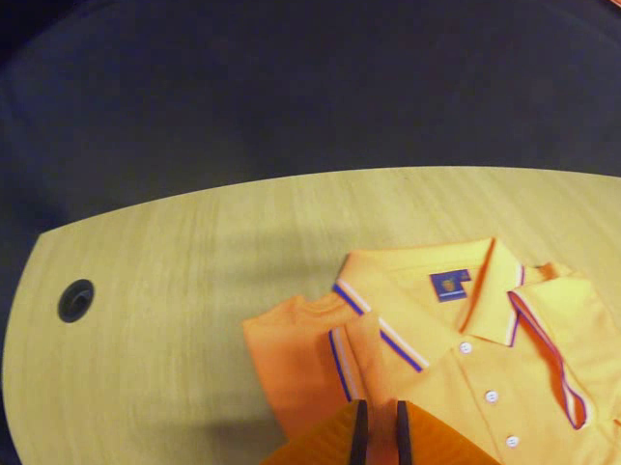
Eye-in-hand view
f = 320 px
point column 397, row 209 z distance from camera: 33.2 centimetres
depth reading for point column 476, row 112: 31.5 centimetres
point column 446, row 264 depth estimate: 26.0 centimetres
